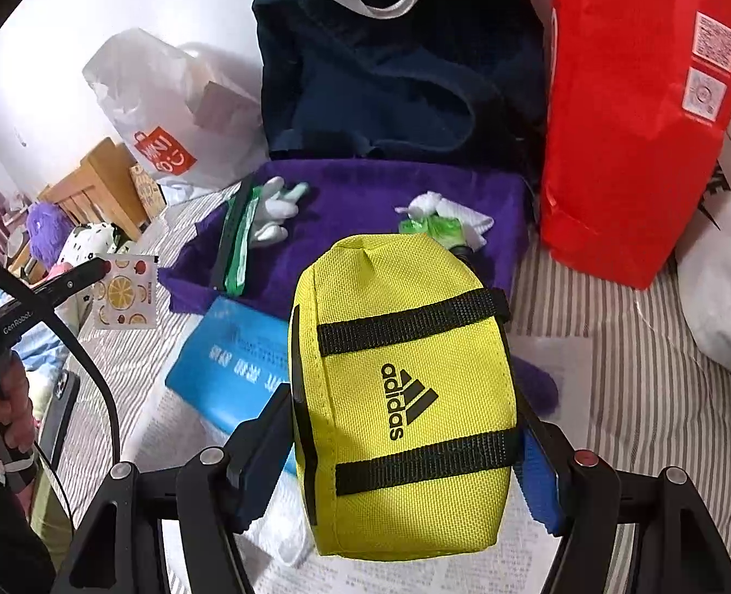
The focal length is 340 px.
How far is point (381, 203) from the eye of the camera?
13.74 inches

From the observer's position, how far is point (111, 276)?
229 millimetres

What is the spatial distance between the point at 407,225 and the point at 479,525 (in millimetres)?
249

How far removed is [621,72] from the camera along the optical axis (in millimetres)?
113

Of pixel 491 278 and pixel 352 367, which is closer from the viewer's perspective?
pixel 352 367

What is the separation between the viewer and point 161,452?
0.807 ft

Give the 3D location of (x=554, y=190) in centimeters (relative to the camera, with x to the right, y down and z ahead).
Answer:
(13.7, -8.0, 21.0)

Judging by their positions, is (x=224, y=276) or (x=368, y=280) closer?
(x=368, y=280)

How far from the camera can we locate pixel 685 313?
0.604 ft

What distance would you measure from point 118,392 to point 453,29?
537mm

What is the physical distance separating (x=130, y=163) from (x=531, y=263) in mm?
1056

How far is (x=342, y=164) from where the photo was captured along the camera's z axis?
36.7 centimetres

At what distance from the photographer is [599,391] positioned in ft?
0.620

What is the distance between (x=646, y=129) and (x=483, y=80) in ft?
0.546

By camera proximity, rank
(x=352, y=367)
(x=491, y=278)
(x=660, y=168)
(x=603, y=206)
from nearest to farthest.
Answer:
1. (x=352, y=367)
2. (x=660, y=168)
3. (x=603, y=206)
4. (x=491, y=278)

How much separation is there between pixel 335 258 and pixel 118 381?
37.0 centimetres

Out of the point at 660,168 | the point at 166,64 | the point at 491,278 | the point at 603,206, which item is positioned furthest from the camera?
the point at 166,64

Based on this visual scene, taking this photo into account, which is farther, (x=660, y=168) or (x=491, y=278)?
(x=491, y=278)

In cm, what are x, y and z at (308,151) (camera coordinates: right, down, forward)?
(-7.2, -17.6, 37.8)

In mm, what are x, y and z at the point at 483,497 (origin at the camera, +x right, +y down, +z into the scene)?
(31, 55, 76)

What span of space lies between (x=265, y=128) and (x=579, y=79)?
0.424 meters

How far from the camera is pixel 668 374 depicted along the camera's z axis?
174 mm

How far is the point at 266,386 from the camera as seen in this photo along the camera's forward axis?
0.193 metres
